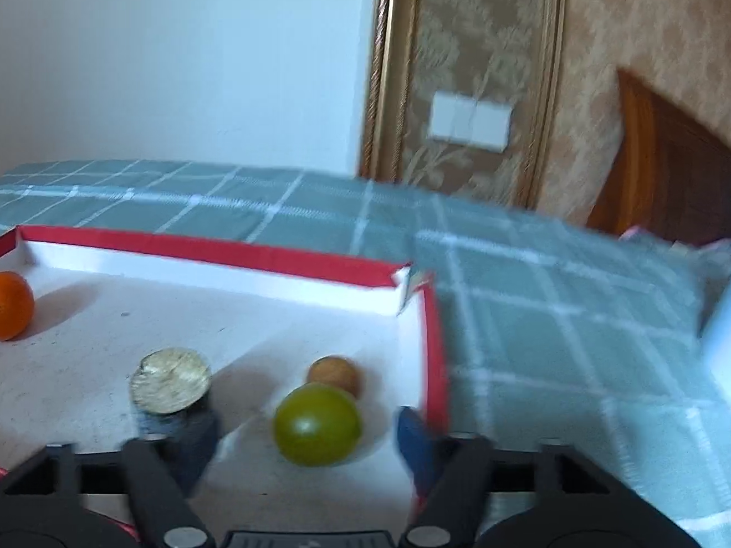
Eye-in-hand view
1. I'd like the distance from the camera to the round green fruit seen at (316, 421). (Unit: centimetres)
The depth is 14.6 centimetres.
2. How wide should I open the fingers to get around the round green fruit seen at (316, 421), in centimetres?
I'd estimate 3.3 centimetres.
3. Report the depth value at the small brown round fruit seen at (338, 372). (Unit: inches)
Its depth is about 7.1 inches.
